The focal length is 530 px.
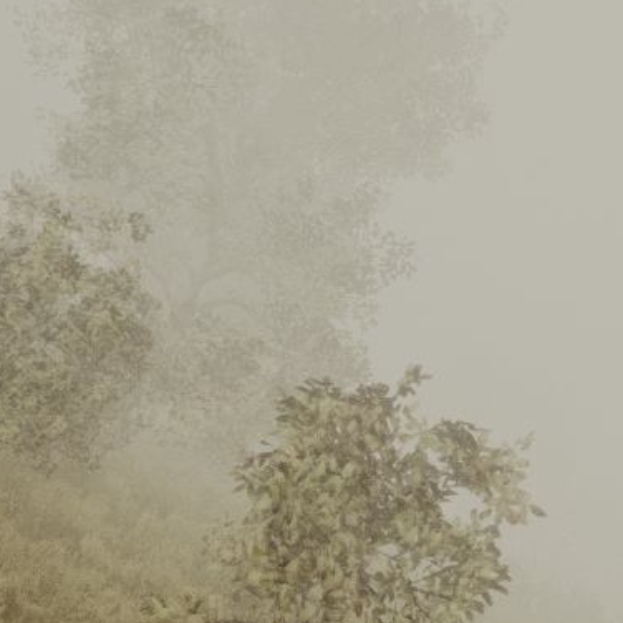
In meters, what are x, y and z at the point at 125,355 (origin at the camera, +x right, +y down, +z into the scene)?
(-2.98, 0.72, 8.35)

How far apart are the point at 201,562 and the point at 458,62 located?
57.0 ft

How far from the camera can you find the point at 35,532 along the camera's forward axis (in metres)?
6.35

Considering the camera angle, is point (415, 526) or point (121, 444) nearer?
point (415, 526)

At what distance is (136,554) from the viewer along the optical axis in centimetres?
650

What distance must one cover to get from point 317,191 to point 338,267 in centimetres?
912

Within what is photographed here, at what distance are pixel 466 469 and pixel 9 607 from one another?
473 centimetres

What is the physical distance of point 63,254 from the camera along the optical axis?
662 centimetres

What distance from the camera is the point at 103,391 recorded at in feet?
28.4

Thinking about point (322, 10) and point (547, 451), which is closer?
point (322, 10)

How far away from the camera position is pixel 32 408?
21.8ft

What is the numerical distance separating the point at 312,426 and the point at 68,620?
3032 millimetres

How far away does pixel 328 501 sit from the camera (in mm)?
4967

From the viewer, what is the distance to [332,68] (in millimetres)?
14963

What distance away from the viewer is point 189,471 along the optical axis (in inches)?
529

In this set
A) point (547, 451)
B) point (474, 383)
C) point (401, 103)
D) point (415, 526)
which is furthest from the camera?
point (474, 383)

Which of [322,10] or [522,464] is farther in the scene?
[322,10]

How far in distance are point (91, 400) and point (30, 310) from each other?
5.98 ft

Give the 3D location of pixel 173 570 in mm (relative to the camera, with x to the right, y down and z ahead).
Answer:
(-1635, 3058, 5961)

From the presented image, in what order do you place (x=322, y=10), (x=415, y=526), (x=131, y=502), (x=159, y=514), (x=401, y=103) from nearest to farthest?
1. (x=415, y=526)
2. (x=131, y=502)
3. (x=159, y=514)
4. (x=401, y=103)
5. (x=322, y=10)

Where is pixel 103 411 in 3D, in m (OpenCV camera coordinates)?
(-3.51, 1.70, 8.70)

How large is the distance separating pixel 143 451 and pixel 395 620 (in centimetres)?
1089
